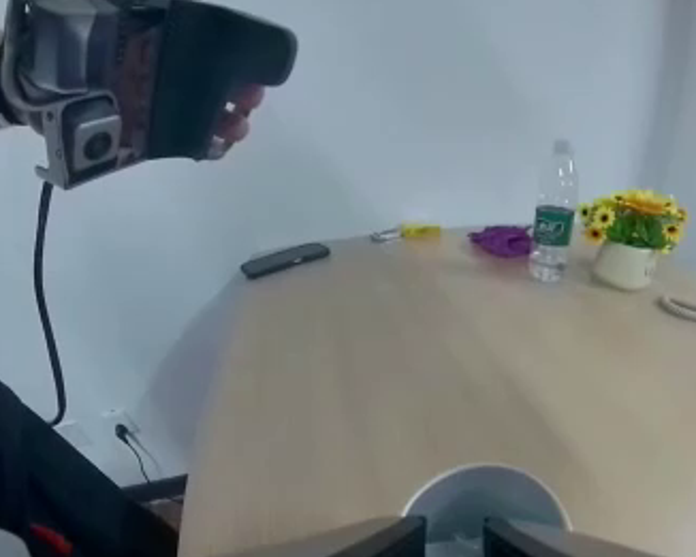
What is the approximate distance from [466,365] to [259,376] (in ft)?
0.749

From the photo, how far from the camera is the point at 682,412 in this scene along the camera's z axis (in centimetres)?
18.2

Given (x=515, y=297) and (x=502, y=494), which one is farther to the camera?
(x=515, y=297)

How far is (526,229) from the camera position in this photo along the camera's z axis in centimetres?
61.0

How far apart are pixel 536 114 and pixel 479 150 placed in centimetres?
19.2

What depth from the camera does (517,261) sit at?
1.887ft

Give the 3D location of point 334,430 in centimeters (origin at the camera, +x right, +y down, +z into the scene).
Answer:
(-1.8, 12.9, 26.7)

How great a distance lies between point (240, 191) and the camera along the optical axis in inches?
29.84

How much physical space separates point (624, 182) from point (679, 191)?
0.230 m

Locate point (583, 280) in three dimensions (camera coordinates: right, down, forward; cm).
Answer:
(40.6, -1.7, 47.3)

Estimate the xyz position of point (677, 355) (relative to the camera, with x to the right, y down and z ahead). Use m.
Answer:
(0.401, 0.072, 0.255)

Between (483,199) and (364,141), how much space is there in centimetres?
33.6

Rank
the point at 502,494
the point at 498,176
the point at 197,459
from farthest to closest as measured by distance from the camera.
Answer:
the point at 498,176, the point at 197,459, the point at 502,494

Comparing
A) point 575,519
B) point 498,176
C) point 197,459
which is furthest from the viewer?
point 498,176

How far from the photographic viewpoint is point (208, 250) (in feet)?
2.601

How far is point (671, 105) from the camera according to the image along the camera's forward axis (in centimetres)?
71.3

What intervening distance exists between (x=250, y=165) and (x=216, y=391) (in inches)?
21.21

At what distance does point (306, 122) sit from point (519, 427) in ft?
2.356

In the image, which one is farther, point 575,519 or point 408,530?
point 575,519

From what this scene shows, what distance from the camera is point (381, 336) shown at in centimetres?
39.7

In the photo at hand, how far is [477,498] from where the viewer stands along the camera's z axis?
0.376 feet

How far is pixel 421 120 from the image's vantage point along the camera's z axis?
738 mm
